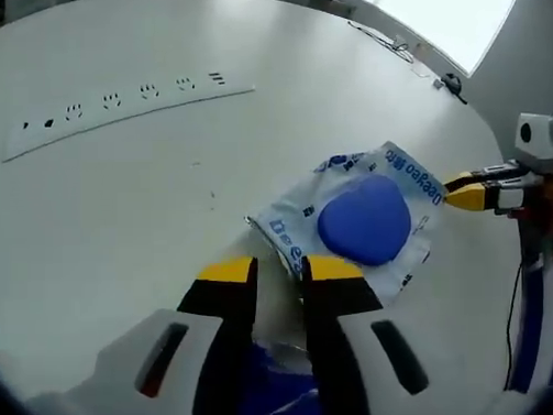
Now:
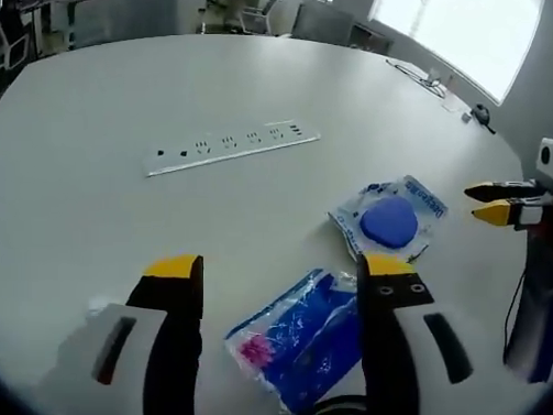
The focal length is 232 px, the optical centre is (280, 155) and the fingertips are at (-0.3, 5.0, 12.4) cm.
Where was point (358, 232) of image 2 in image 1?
[314, 242]
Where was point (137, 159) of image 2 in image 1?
out of view
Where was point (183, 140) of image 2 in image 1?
[56, 106]
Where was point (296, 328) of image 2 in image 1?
out of view
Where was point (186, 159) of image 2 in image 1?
[52, 130]
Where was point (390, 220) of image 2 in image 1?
[369, 216]
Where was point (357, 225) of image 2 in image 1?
[312, 229]
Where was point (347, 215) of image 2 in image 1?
[293, 214]
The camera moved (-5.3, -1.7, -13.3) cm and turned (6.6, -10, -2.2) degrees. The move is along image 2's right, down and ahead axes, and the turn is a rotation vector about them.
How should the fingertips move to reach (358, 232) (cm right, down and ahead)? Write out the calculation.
Match in image 1: (314, 242)
Lens distortion: small
Without the rotation = (314, 242) rotated by (-6.6, 10, 2.2) degrees = (356, 281)
Parallax in y = 281 - 232 = 49 px
Pixels from centre = 281 - 155 = 126 px
Depth = (focal length * move down - pixels from centre * move ahead) / parallax = (232 * (-1.7) - 126 * (-13.3)) / 49 = (-394.4 - (-1675.8)) / 49 = 1281.4 / 49 = 26.2 cm
Right of the camera: about 9.7 cm
Down from the camera: about 9.5 cm
From the fingertips = (right, down, depth) - fingertips = (9.7, 9.5, 26.2) - (-0.3, 5.0, 12.4) = (10.0, 4.5, 13.8) cm
Would closing now pinch that exact spot? no
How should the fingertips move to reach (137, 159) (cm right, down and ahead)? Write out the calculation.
Match in image 1: out of view, so can't triangulate
Depth: about 27.4 cm
Right of the camera: about -19.4 cm
Down from the camera: about 0.5 cm
From the fingertips = (right, down, depth) - fingertips = (-19.4, 0.5, 27.4) - (-0.3, 5.0, 12.4) = (-19.1, -4.5, 15.0) cm
Would closing now pinch that exact spot? no
